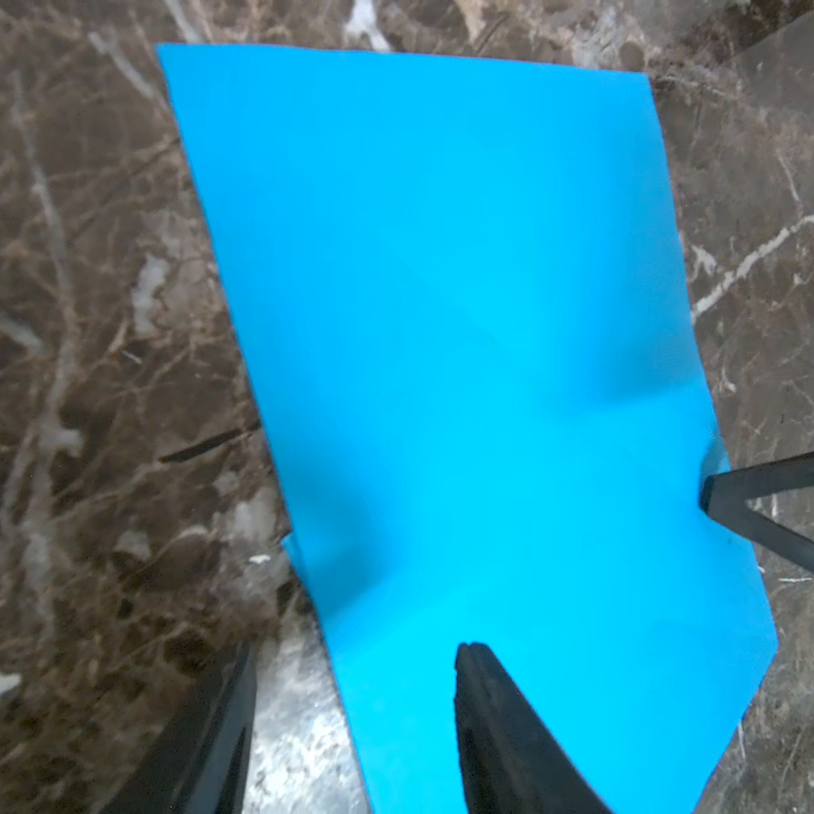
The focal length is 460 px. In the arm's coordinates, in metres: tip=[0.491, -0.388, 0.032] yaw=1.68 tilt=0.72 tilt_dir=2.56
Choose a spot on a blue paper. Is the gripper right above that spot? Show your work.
Blue paper: at (441, 210)
Spot straight below the gripper: (321, 637)
Gap right in the image ≈ 0.036 m
Gap up in the image ≈ 0.105 m
Image right, in the arm's axes = (cos(yaw), sin(yaw)) = (cos(1.68), sin(1.68)) = (-0.109, 0.994)
Image up, in the arm's axes = (-sin(yaw), cos(yaw)) = (-0.994, -0.109)
Move = gap right · image right + gap up · image up = 0.036 · (-0.109, 0.994) + 0.105 · (-0.994, -0.109) = (-0.108, 0.024) m
Goal = tip + move = (0.491, -0.388) + (-0.108, 0.024) = (0.383, -0.364) m
Length of the move = √((-0.108)² + 0.024²) = 0.111 m
Lined up (within 0.02 m)? 0.111 ≥ 0.02, so no
